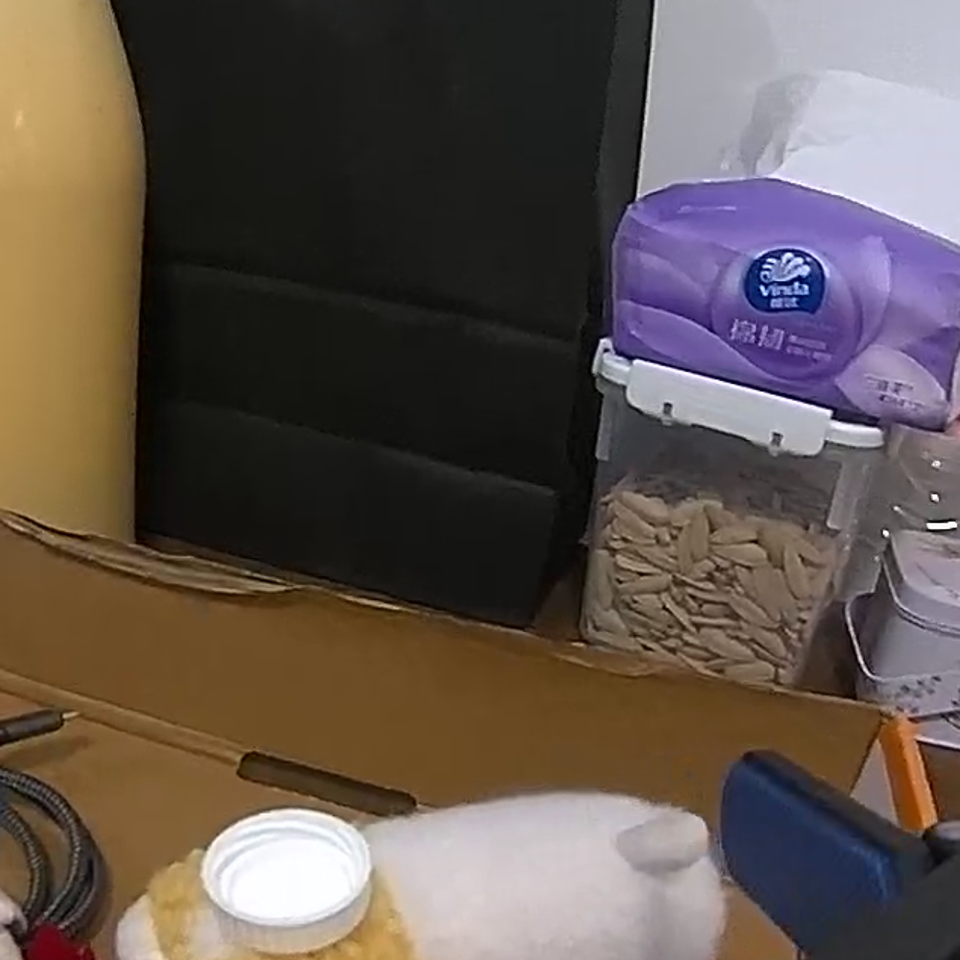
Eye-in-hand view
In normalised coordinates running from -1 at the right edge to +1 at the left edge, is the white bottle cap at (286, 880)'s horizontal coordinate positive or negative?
positive
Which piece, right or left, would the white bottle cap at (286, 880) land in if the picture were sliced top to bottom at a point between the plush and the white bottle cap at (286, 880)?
left
